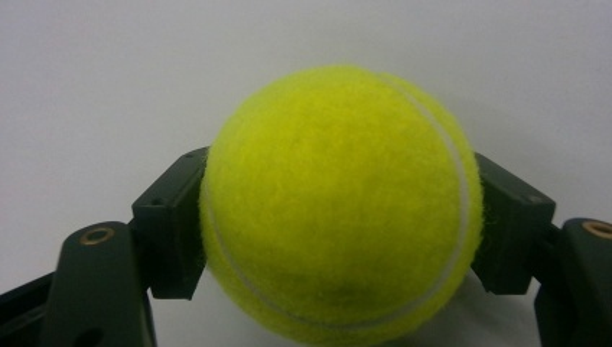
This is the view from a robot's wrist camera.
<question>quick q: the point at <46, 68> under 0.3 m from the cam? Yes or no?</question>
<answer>Yes.</answer>
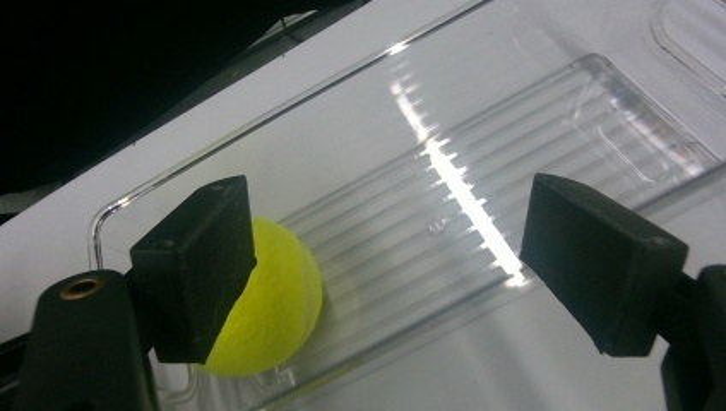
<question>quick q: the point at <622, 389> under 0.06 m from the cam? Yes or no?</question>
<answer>No.</answer>
